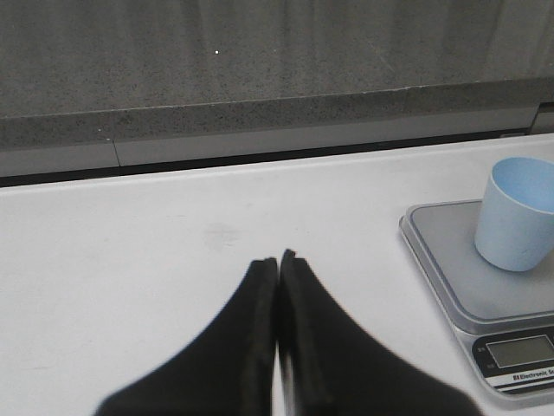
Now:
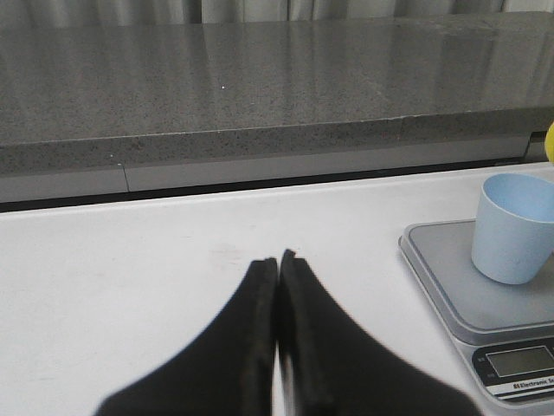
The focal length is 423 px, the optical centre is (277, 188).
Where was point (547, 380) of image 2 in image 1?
[547, 371]
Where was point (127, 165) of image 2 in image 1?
[117, 139]
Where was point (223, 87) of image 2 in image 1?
[217, 53]
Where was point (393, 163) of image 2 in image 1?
[395, 135]
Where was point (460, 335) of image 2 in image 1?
[461, 324]
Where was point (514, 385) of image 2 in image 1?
[514, 376]
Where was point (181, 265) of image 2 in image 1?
[176, 247]
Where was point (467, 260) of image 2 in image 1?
[470, 244]
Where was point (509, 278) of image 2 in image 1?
[513, 265]
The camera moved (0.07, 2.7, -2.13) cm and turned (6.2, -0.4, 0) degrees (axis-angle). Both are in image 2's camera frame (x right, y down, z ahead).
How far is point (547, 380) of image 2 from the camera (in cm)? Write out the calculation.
Match in image 1: (547, 371)
Lens distortion: small
Without the rotation = (547, 371) rotated by (-6.2, 0.4, 0) degrees = (566, 429)
Parallax in y = 429 - 380 = 49 px
Pixels from centre = 429 - 188 = 241 px
Depth = (focal length * move down - pixels from centre * move ahead) / parallax = (423 * 2.7 - 241 * (-2.13)) / 49 = (1142.1 - (-513.33)) / 49 = 1655.43 / 49 = 33.8 cm
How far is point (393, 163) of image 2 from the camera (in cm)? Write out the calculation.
Match in image 1: (395, 135)
Lens distortion: small
Without the rotation = (395, 135) rotated by (-6.2, 0.4, 0) degrees = (397, 181)
Parallax in y = 181 - 163 = 18 px
Pixels from centre = 181 - 188 = -7 px
Depth = (focal length * move down - pixels from centre * move ahead) / parallax = (423 * 2.7 - (-7) * (-2.13)) / 18 = (1142.1 - 14.91) / 18 = 1127.19 / 18 = 62.6 cm
